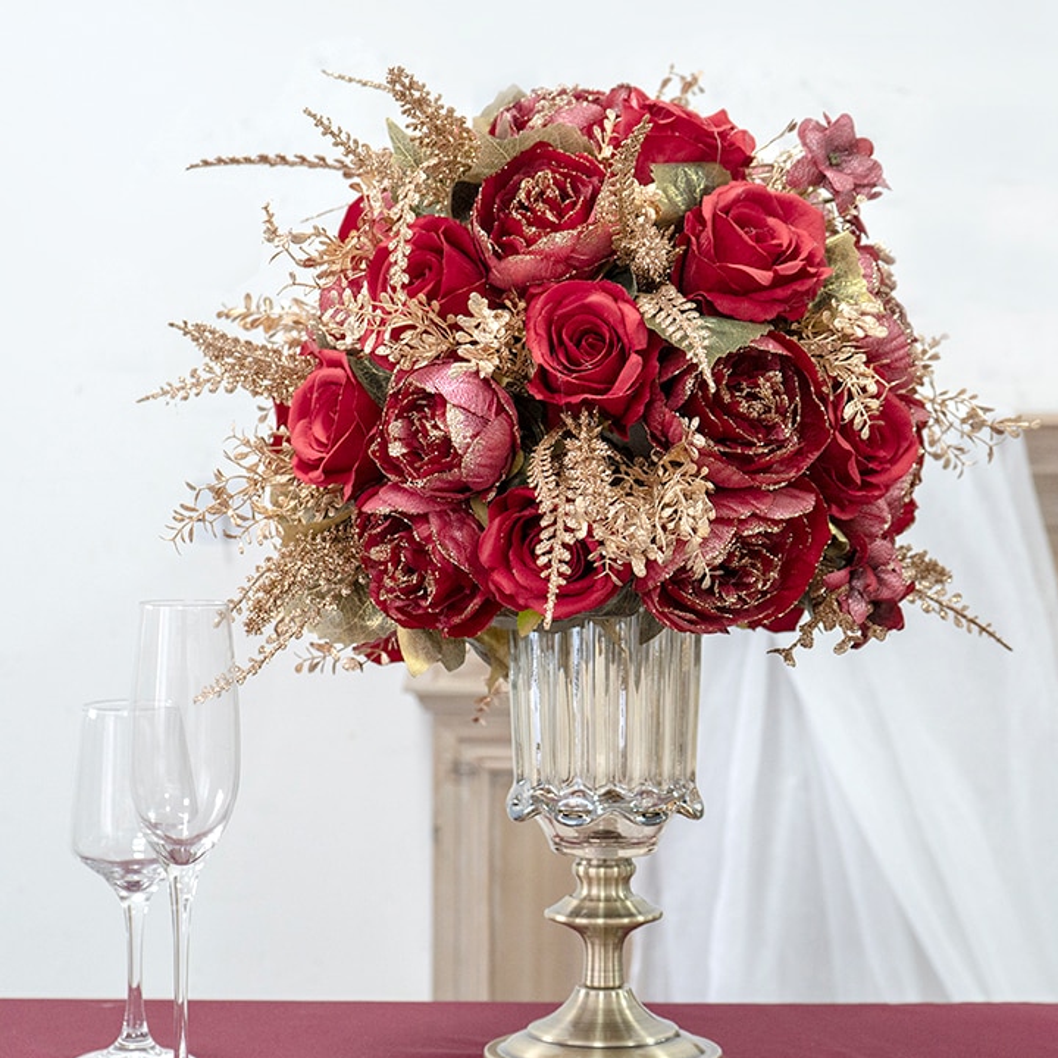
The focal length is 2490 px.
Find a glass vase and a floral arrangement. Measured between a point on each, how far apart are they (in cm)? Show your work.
Glass vase: pixel (606, 825), depth ≈ 119.9 cm
Floral arrangement: pixel (579, 387), depth ≈ 109.2 cm
Offset in the image plane ≈ 20.3 cm
Depth offset = 119.9 - 109.2 = 10.7 cm
Total distance = sqrt(offset in the image plane^2 + depth offset^2) = sqrt(20.3^2 + 10.7^2) = 22.9 cm
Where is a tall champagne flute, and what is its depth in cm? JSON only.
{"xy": [182, 808], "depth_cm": 115.5}
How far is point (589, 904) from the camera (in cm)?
122.6
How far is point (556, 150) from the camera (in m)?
1.129
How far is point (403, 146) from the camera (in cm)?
117.7
